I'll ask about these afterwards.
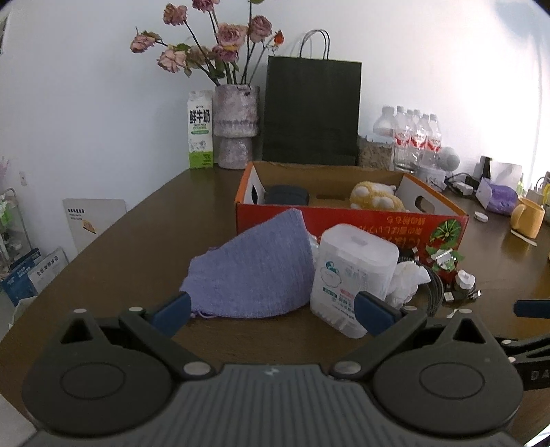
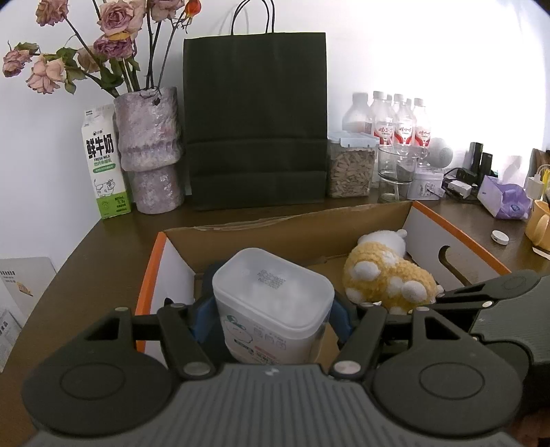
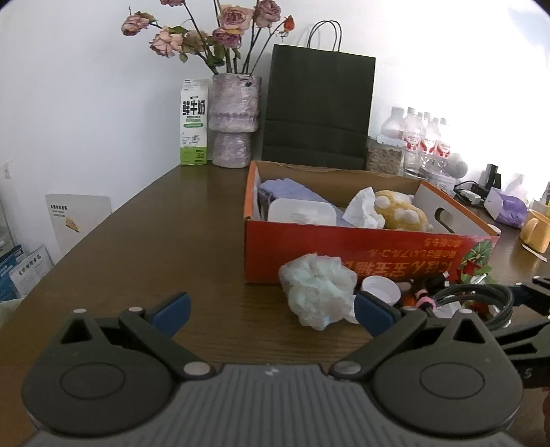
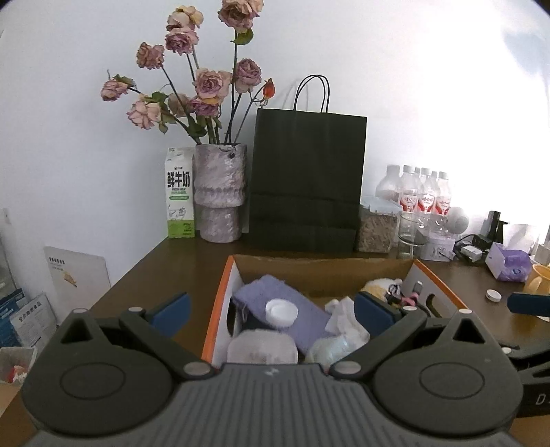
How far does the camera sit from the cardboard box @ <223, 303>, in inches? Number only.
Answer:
11.5
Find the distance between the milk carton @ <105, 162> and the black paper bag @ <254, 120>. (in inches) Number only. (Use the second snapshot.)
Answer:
12.1
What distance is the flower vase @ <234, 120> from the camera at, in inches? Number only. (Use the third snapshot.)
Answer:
22.5
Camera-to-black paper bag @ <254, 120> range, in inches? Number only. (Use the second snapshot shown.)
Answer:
16.4
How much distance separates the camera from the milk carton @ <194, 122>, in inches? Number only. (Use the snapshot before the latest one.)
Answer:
23.6
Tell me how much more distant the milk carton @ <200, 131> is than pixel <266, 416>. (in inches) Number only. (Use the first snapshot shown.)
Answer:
25.1
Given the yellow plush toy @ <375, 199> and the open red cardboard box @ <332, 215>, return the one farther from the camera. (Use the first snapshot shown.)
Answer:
yellow plush toy
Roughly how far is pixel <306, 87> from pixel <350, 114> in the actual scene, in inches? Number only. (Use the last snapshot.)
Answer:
5.3
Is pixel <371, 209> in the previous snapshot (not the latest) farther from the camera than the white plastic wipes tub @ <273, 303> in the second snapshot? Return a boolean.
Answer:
true
